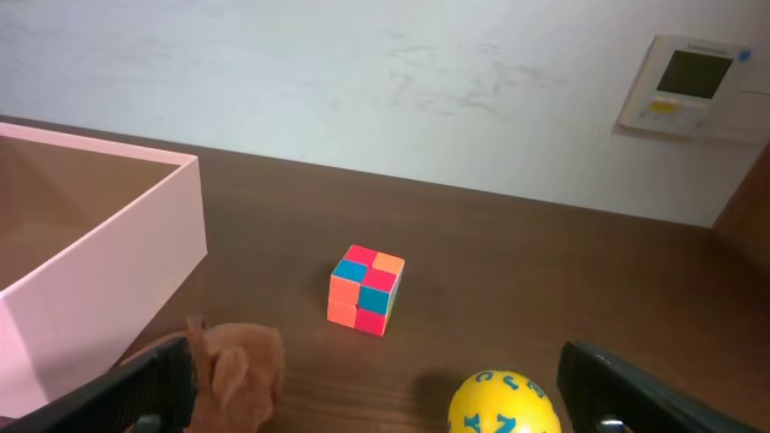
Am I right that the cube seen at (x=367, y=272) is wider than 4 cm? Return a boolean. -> true
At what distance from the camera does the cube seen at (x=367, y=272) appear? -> 31.8 cm
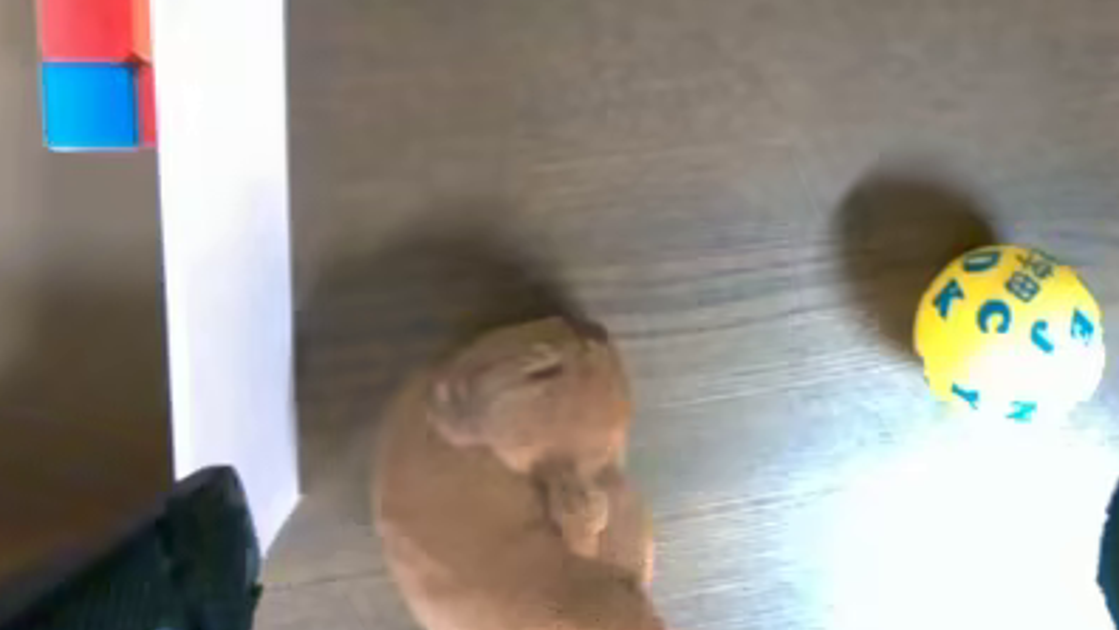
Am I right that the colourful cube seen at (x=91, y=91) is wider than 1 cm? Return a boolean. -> true
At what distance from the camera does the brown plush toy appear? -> 26.9 cm
